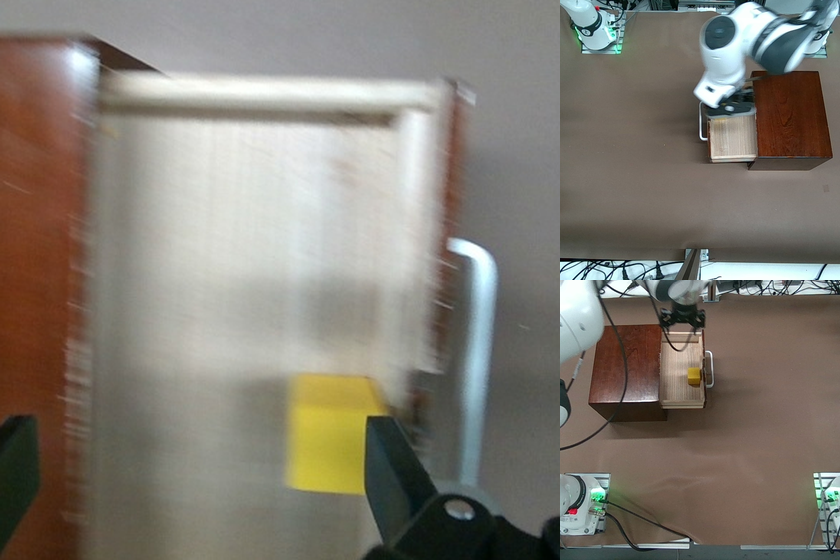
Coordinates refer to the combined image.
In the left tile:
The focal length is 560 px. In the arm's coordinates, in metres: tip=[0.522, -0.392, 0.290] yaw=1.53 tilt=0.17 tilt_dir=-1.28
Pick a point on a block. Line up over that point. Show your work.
Block: pixel (330, 431)
Going straight down, the gripper lands at: (265, 285)
Gap right in the image ≈ 0.040 m
Gap up in the image ≈ -0.067 m
Image right, in the arm's axes = (cos(yaw), sin(yaw)) = (cos(1.53), sin(1.53)) = (0.041, 0.999)
Image up, in the arm's axes = (-sin(yaw), cos(yaw)) = (-0.999, 0.041)
Move = gap right × image right + gap up × image up = 0.040 × (0.041, 0.999) + (-0.067) × (-0.999, 0.041) = (0.069, 0.037) m
New position = tip + move = (0.522, -0.392) + (0.069, 0.037) = (0.591, -0.355) m
Length of the move = √(0.069² + 0.037²) = 0.078 m
Already lined up (within 0.02 m)? 0.078 ≥ 0.02, so no
